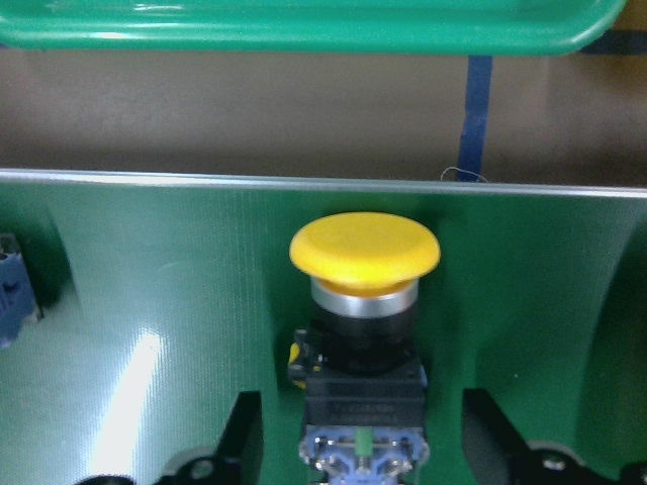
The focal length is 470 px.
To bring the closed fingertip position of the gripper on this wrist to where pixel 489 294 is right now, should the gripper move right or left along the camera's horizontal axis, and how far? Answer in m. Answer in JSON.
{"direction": "right", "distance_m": 0.039}

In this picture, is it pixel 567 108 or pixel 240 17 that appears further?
pixel 567 108

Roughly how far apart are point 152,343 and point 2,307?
0.148 feet

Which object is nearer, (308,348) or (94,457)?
(308,348)

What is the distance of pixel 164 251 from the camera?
0.482 feet

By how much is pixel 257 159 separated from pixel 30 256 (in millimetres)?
96

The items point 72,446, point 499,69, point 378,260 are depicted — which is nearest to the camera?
point 378,260

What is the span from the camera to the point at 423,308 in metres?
0.148

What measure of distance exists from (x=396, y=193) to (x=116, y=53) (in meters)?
0.140

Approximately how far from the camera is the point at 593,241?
0.141 metres

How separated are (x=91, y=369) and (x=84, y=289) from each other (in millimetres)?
28

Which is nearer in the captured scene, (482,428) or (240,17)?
(482,428)

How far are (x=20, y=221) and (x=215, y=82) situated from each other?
96 millimetres

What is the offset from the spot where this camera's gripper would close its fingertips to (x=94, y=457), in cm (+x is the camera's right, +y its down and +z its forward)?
(-9.3, 1.8, 0.4)

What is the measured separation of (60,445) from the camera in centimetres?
16.4

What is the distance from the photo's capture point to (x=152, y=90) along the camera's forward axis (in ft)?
0.665

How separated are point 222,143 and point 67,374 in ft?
0.358

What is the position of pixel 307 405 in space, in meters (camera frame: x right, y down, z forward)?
(-0.005, 0.048, 0.138)

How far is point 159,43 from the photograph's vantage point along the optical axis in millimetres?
175

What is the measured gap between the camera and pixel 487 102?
0.654ft

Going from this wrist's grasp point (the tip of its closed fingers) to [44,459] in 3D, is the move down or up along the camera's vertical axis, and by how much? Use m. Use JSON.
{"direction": "down", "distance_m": 0.019}

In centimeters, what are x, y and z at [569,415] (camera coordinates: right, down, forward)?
(8.0, 5.7, 15.4)

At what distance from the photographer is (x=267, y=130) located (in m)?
0.205

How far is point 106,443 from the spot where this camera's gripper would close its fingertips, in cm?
8.9

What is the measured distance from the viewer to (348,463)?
0.140 m

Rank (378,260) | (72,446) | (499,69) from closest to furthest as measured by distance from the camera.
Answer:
(378,260)
(72,446)
(499,69)

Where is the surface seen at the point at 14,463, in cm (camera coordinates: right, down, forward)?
(-11.1, 7.9, 16.6)
